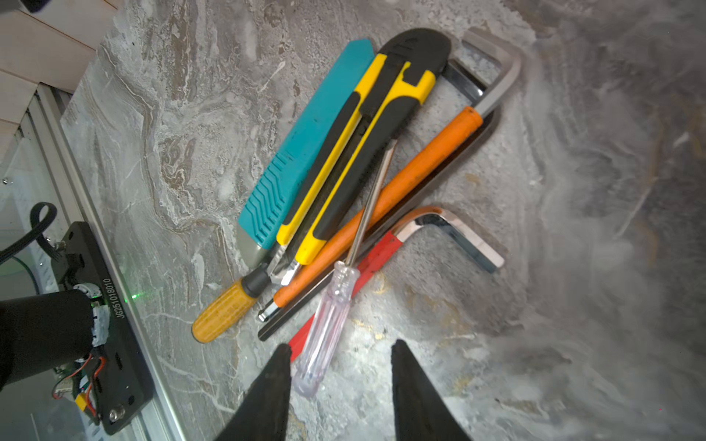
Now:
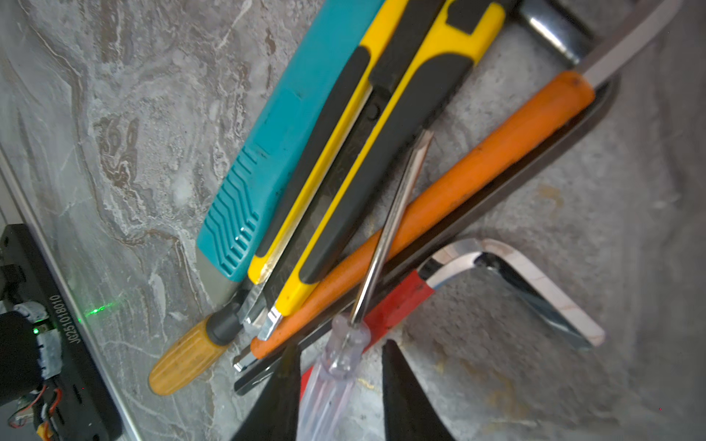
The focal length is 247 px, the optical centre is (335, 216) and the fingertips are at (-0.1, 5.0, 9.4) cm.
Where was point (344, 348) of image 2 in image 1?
[343, 279]
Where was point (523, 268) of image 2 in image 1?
[457, 224]
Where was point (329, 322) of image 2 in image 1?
[331, 273]
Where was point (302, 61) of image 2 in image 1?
[318, 99]
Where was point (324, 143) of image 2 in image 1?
[331, 149]
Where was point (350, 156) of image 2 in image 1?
[347, 157]
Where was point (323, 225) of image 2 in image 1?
[330, 199]
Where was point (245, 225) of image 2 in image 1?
[275, 206]
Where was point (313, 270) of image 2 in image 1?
[323, 230]
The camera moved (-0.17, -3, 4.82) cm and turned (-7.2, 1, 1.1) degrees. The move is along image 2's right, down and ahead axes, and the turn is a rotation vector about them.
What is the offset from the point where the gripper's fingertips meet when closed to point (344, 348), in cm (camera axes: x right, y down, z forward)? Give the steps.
In image 1: (343, 279)
Lens distortion: small
Without the rotation = (343, 279) rotated by (7.2, -1, -1.1) degrees = (339, 247)
Parallax in y = 247 - 348 = -101 px
Pixels from centre = 247 - 216 = 31 px
Depth = (focal length * move down - pixels from centre * move ahead) / parallax = (247 * (-3) - 31 * 4.82) / (-101) = (-741 - 149.42) / (-101) = -890.42 / (-101) = 8.8 cm
Right of the camera: about 0.3 cm
Down from the camera: about 4.4 cm
Offset = (right, down, depth) - fingertips = (0.3, 4.4, 8.8) - (-0.1, 5.0, 9.4) = (0.4, -0.6, -0.6) cm
Is that point where the fingertips would close? yes
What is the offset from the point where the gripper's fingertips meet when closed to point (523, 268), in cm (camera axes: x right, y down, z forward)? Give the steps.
In image 1: (457, 224)
Lens distortion: small
Without the rotation = (457, 224) rotated by (7.2, -1, -1.1) degrees = (452, 191)
Parallax in y = 191 - 268 = -77 px
Pixels from centre = 191 - 216 = -25 px
Depth = (focal length * move down - pixels from centre * move ahead) / parallax = (247 * (-3) - (-25) * 4.82) / (-77) = (-741 - (-120.5)) / (-77) = -620.5 / (-77) = 8.1 cm
Right of the camera = (x - centre x) * depth / focal length = (523 - 335) * 8.1 / 247 = 6.2 cm
Down from the camera = (y - centre y) * depth / focal length = (268 - 216) * 8.1 / 247 = 1.7 cm
Offset = (right, down, depth) - fingertips = (6.2, 1.7, 8.1) - (-0.1, 5.0, 9.4) = (6.3, -3.3, -1.3) cm
Is that point where the fingertips would close? no
